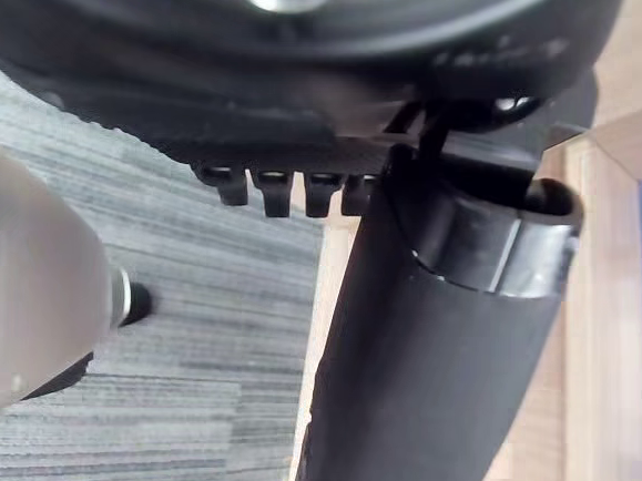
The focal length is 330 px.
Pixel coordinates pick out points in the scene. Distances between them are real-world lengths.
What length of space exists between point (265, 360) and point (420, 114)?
582 mm

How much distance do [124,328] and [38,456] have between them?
18.2cm

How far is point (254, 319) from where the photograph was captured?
0.579 meters

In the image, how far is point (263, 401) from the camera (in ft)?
1.832

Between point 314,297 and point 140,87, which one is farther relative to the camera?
point 314,297

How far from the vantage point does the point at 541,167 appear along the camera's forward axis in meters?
0.323

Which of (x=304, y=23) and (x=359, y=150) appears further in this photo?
(x=359, y=150)

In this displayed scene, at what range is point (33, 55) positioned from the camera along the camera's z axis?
0.140 ft

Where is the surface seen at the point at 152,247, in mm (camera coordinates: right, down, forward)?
(-263, 12, 524)

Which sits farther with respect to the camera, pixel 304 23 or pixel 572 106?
pixel 572 106

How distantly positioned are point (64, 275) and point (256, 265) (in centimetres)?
47.4

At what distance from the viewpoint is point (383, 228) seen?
49 mm

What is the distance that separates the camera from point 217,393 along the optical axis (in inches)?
20.73

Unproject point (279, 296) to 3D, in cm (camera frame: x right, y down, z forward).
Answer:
(-7.7, 10.5, 61.1)

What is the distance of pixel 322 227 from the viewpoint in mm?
683

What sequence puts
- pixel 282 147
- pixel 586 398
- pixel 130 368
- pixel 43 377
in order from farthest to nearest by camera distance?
pixel 130 368, pixel 586 398, pixel 43 377, pixel 282 147

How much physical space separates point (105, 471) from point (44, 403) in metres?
0.123

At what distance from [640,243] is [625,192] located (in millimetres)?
58

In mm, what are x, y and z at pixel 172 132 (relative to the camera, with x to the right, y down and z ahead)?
(-29, -21, 66)

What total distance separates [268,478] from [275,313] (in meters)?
0.277

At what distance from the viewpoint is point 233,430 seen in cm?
52.6

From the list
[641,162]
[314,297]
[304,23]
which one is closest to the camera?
[304,23]

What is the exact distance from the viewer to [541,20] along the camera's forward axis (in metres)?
0.039
